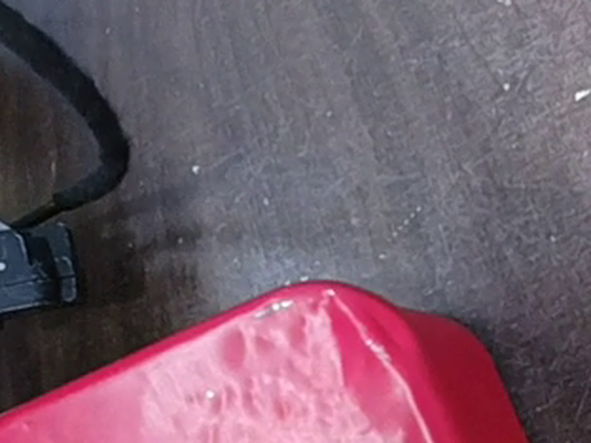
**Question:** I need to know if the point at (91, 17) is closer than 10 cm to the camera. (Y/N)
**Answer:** N

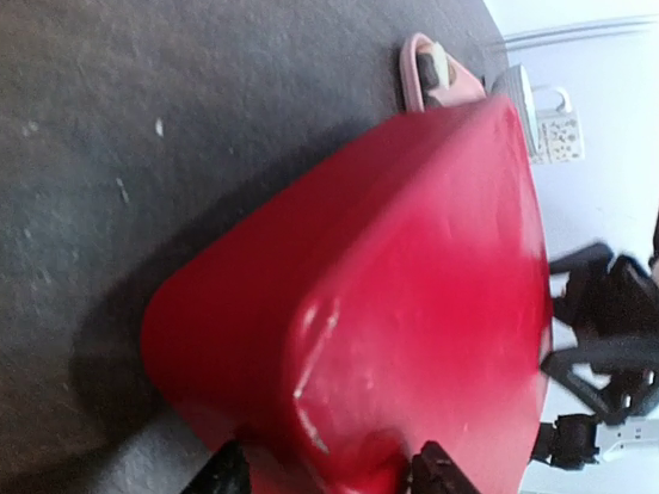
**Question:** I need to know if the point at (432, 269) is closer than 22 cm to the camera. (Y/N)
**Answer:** Y

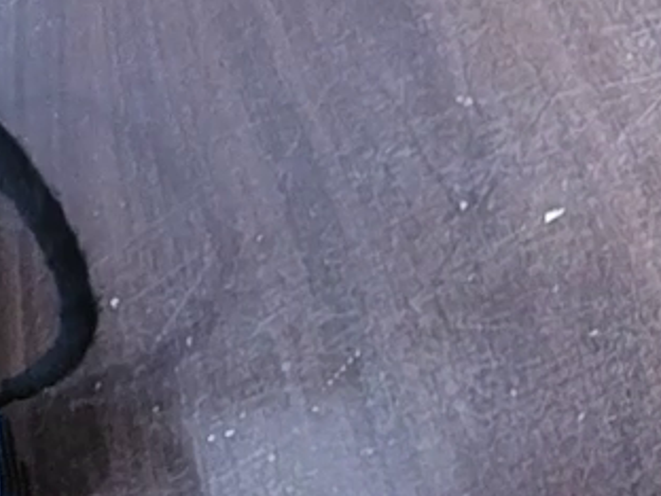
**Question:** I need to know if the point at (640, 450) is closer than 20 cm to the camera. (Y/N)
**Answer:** Y

